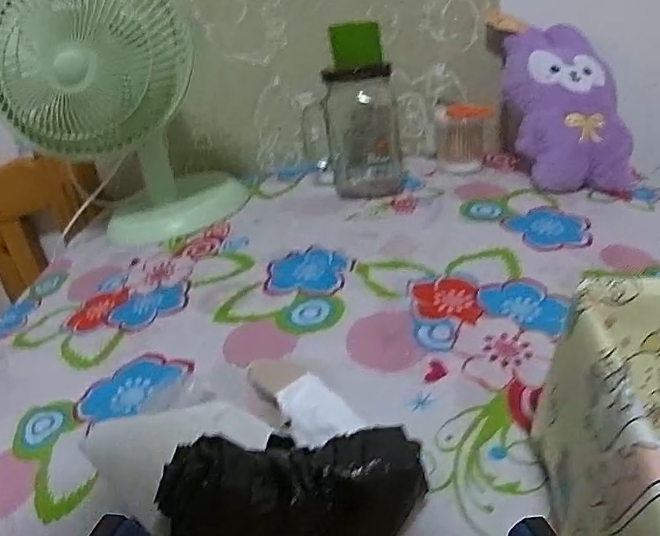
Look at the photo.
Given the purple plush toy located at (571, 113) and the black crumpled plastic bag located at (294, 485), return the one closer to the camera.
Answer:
black crumpled plastic bag
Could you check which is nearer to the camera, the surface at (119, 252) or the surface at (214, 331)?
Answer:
surface at (214, 331)
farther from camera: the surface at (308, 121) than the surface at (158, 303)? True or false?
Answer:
true
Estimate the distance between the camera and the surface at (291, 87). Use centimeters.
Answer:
64.8
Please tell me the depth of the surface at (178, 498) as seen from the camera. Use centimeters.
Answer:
16.8
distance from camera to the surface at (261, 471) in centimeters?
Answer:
17.7
